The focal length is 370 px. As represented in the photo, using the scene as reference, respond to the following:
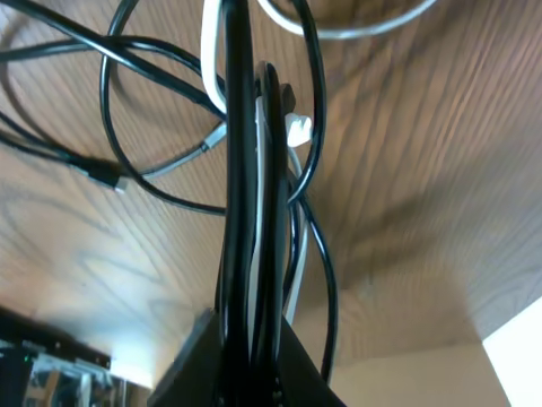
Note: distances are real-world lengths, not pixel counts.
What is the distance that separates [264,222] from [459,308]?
670mm

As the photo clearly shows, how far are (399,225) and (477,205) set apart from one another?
72 millimetres

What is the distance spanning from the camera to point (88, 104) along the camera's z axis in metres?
0.20

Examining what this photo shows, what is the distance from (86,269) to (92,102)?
0.22m

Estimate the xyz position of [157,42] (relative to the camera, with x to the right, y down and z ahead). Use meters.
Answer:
(-0.055, -0.078, 0.174)

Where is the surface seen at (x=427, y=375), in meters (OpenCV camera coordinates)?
(0.362, 0.401, 0.871)

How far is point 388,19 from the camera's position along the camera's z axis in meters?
0.18

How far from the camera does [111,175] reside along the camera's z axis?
24.6cm

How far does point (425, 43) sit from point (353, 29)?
0.04 m

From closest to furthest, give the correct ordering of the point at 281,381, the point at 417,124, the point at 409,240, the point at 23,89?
the point at 281,381, the point at 23,89, the point at 417,124, the point at 409,240

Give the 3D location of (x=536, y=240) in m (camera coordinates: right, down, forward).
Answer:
(0.308, 0.043, 0.442)

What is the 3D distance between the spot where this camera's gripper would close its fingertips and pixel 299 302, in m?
0.43

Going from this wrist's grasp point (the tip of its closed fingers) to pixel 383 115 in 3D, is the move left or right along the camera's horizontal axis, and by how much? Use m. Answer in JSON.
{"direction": "right", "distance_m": 0.078}

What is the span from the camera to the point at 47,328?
0.47 meters

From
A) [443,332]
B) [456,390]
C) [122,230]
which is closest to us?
[122,230]

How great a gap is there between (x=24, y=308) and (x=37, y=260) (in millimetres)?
134

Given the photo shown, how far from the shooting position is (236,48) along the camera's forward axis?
7.4 cm

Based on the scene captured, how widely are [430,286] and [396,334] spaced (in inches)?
9.84

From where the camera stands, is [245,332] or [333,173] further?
[333,173]

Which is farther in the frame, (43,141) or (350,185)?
(350,185)

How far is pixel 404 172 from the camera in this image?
11.45 inches

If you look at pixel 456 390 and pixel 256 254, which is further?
pixel 456 390

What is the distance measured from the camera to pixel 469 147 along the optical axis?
277 millimetres

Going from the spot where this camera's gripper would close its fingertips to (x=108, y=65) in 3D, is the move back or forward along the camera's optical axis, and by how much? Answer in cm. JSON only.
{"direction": "forward", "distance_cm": 8.5}

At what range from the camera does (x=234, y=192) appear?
0.247 ft

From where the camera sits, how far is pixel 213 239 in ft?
1.10

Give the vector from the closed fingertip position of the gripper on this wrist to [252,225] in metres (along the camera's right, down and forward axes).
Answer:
(0.003, -0.029, -0.019)
